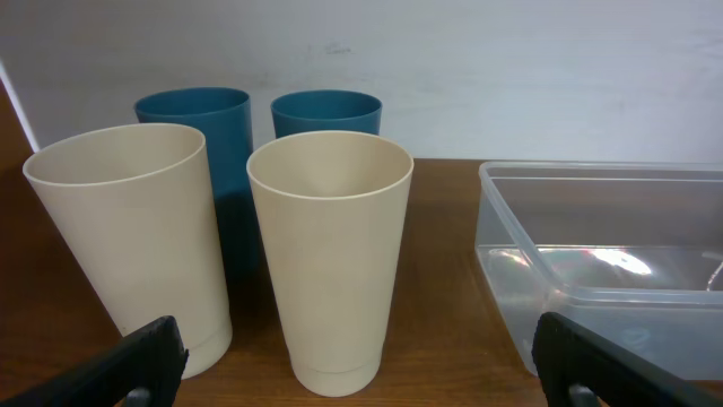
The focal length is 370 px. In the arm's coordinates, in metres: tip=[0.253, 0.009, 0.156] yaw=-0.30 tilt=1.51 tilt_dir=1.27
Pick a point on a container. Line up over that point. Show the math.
Container: pixel (599, 244)
Going straight down, the gripper lands: below the image
Gap right in the image ≈ 0.276 m
Gap up in the image ≈ 0.273 m
Image right, in the arm's axes = (cos(yaw), sin(yaw)) = (cos(-0.30), sin(-0.30)) = (0.955, -0.296)
Image up, in the arm's axes = (-sin(yaw), cos(yaw)) = (0.296, 0.955)
Move = gap right · image right + gap up · image up = 0.276 · (0.955, -0.296) + 0.273 · (0.296, 0.955) = (0.344, 0.179) m
Target = tip + move = (0.253, 0.009) + (0.344, 0.179) = (0.597, 0.188) m
Distance to move = √(0.344² + 0.179²) = 0.388 m
Lined up to begin with (within 0.02 m)? 0.388 ≥ 0.02, so no
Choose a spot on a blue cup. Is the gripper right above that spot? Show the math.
Blue cup: pixel (209, 101)
Going straight down, the gripper lands: below the image
Gap right in the image ≈ -0.139 m
Gap up in the image ≈ 0.271 m
Image right, in the arm's axes = (cos(yaw), sin(yaw)) = (cos(-0.30), sin(-0.30)) = (0.955, -0.296)
Image up, in the arm's axes = (-sin(yaw), cos(yaw)) = (0.296, 0.955)
Move = gap right · image right + gap up · image up = -0.139 · (0.955, -0.296) + 0.271 · (0.296, 0.955) = (-0.053, 0.300) m
Target = tip + move = (0.253, 0.009) + (-0.053, 0.300) = (0.200, 0.309) m
Distance to move = √((-0.053)² + 0.300²) = 0.305 m
Lined up (within 0.02 m)? 0.305 ≥ 0.02, so no
